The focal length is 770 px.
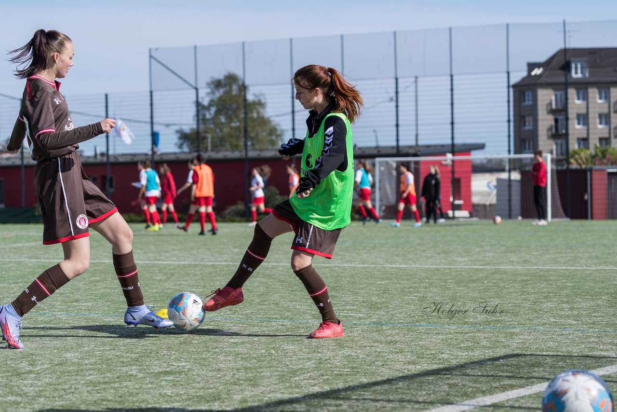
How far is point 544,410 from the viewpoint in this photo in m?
2.79

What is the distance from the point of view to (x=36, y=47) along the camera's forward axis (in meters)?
4.54

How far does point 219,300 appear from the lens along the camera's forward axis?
5.08 meters

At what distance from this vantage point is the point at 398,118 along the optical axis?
27.0 metres

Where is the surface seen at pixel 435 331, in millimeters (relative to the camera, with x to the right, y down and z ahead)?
(821, 808, 4980)

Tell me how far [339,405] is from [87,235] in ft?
7.03

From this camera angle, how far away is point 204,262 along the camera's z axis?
10.4 metres

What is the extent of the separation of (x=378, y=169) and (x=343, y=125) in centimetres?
2111

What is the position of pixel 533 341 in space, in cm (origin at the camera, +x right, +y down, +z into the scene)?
(134, 81, 460)

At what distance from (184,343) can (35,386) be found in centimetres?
123

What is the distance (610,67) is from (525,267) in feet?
182

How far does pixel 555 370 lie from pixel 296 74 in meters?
2.33

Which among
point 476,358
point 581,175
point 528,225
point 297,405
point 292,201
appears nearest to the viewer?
point 297,405

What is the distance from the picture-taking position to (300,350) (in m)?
4.36

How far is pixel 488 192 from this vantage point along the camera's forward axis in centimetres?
2683

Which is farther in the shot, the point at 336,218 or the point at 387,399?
the point at 336,218

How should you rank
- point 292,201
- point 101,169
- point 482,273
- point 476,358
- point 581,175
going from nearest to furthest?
point 476,358, point 292,201, point 482,273, point 581,175, point 101,169

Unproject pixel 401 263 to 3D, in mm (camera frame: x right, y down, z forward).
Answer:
(1199, 745, 9961)

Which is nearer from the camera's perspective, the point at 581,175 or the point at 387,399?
the point at 387,399

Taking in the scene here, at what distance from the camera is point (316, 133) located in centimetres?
488

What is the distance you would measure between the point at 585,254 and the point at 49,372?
892 cm

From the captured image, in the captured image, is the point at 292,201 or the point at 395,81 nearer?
the point at 292,201

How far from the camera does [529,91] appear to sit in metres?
66.5
